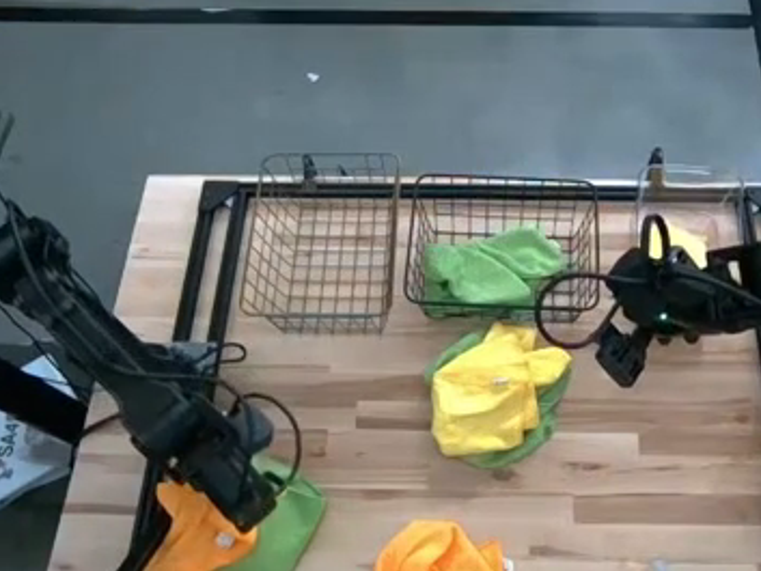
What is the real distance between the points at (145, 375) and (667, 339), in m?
0.563
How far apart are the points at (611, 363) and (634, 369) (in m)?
0.032
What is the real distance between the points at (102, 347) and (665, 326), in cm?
58.7
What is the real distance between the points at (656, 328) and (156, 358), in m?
0.629
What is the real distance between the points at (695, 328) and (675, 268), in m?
0.107
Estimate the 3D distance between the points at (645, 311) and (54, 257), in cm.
60.3
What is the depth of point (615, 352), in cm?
74.8
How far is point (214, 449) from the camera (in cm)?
74.4
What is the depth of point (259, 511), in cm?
83.7
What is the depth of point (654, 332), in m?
0.773
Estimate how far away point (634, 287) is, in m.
0.680
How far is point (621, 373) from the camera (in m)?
0.753
